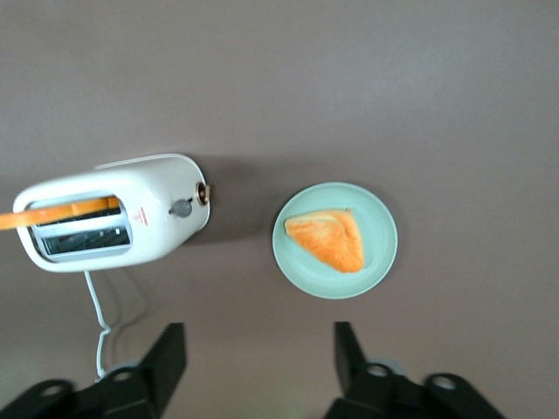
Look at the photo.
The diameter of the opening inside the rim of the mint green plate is 7.5 inches.
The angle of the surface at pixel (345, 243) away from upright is 51 deg.
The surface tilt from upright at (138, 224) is 86 deg.
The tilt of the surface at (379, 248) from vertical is 83 deg.
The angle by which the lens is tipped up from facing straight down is 17 deg.
